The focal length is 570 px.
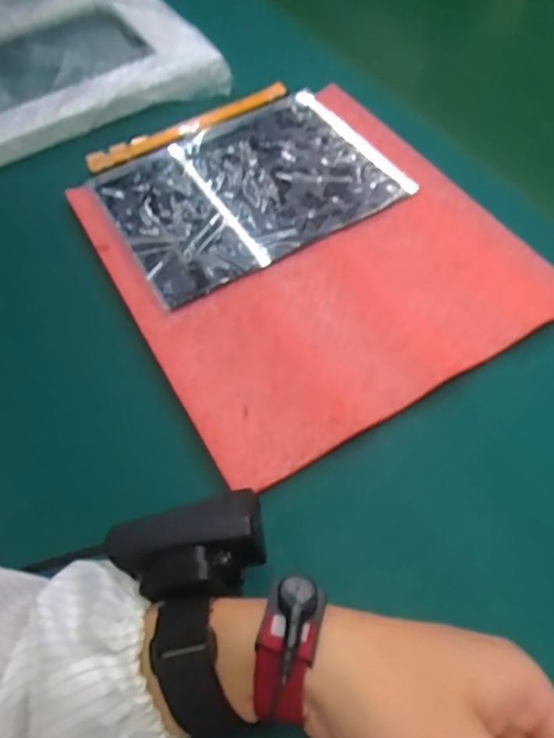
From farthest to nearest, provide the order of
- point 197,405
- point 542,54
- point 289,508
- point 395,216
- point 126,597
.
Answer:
point 542,54, point 395,216, point 197,405, point 289,508, point 126,597

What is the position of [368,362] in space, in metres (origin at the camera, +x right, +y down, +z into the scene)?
(0.060, -0.004, 0.370)

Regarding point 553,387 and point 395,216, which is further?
point 395,216

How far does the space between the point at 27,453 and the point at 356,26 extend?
0.84 metres

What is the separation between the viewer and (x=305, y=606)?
219 mm

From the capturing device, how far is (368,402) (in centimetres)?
35.3

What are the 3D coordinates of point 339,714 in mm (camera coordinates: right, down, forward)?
(23, 126, 208)

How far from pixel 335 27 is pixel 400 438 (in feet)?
2.74

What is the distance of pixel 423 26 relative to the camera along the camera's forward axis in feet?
3.20

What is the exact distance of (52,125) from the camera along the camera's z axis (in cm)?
58.9

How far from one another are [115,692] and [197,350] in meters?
0.21

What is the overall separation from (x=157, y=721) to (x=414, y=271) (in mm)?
319

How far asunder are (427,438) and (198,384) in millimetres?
146

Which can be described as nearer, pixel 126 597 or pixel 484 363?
pixel 126 597

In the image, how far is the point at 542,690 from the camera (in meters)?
0.23

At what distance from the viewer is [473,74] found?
3.448 feet

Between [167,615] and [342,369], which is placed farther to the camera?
[342,369]

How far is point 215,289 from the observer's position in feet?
1.36

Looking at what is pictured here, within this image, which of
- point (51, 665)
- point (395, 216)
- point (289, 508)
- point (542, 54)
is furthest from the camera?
point (542, 54)

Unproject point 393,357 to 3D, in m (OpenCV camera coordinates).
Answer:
(0.076, -0.007, 0.370)

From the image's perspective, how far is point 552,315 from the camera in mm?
379

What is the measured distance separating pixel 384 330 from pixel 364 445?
0.09m

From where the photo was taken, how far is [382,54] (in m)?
0.98
